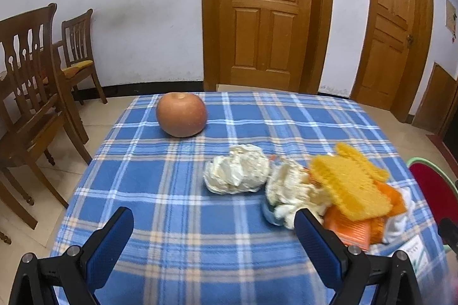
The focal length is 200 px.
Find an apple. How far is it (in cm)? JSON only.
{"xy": [182, 114], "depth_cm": 25.7}
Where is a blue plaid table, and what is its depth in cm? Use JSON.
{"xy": [186, 260], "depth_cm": 15.9}
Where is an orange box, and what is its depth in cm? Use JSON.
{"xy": [352, 229], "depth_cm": 12.6}
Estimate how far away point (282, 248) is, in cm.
16.4
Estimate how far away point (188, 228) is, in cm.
18.4
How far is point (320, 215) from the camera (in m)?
0.153
